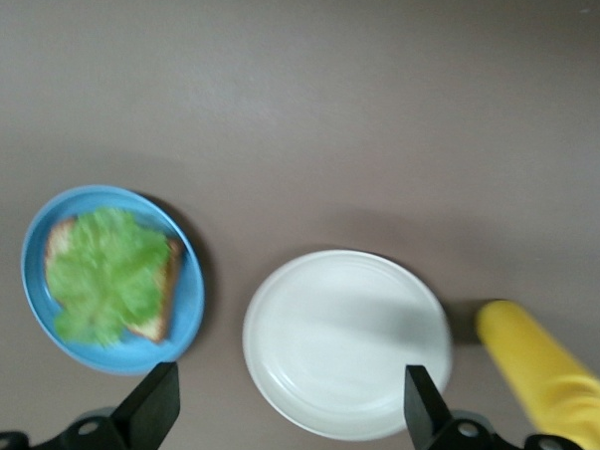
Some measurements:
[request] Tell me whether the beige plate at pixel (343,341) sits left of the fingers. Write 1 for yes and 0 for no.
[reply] 0
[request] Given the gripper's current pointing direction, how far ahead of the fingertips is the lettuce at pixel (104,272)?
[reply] 21.5 cm along the approach axis.
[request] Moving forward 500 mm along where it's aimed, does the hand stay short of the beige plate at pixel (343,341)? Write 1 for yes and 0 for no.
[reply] 0
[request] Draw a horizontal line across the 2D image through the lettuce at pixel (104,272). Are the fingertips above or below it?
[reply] In the 2D image, the fingertips are below the lettuce at pixel (104,272).
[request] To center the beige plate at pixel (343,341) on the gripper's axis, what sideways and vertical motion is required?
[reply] Move the gripper 3.6 cm right and 7.7 cm down.
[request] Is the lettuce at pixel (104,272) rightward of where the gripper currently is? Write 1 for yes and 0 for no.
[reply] 0
